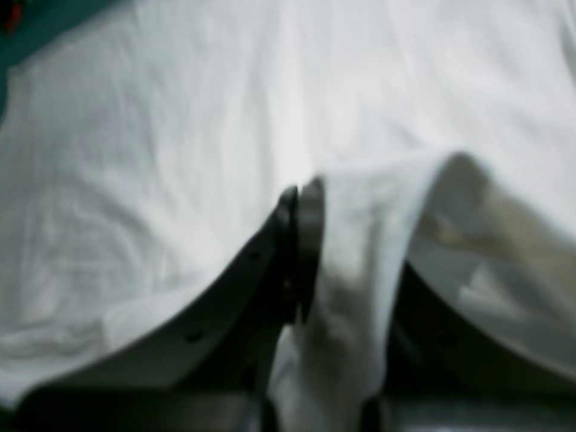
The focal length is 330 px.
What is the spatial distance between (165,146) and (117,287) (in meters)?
0.134

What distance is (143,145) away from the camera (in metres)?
0.341

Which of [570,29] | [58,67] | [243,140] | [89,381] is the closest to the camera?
[89,381]

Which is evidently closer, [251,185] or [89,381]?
[89,381]

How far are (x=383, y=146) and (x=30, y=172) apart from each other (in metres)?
0.404

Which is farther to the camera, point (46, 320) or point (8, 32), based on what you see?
point (8, 32)

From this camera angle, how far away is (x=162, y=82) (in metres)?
0.363

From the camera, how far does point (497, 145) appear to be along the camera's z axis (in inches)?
7.63

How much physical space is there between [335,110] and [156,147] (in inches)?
7.06

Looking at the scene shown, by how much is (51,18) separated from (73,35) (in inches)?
3.60

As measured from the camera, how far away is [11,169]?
1.411 feet

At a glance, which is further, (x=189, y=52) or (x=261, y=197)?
(x=189, y=52)

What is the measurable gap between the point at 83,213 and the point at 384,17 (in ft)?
1.089

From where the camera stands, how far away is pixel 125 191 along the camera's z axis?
12.85 inches

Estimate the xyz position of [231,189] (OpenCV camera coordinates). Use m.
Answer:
(-0.045, -0.022, 0.275)

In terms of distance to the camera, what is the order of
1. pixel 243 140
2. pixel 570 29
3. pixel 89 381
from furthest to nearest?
pixel 243 140
pixel 570 29
pixel 89 381

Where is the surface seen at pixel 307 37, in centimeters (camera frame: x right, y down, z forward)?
(1.8, -16.2, 29.8)

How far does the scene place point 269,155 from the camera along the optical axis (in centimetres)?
27.2

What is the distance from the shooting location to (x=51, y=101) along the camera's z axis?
17.55 inches

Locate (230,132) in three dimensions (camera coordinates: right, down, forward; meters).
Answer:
(-0.050, -0.074, 0.298)

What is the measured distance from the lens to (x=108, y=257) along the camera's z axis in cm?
30.5

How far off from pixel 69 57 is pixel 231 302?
533 mm

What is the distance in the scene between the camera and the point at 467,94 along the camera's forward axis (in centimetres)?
21.6
